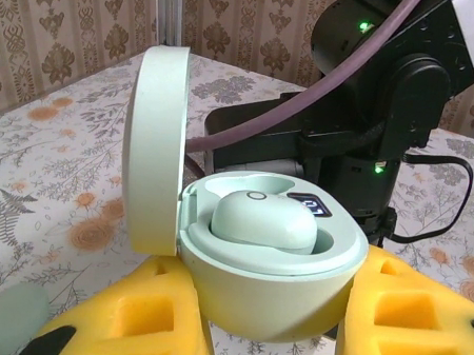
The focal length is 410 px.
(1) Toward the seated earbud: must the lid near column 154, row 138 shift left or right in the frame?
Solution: right
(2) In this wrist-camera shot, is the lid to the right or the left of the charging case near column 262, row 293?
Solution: left
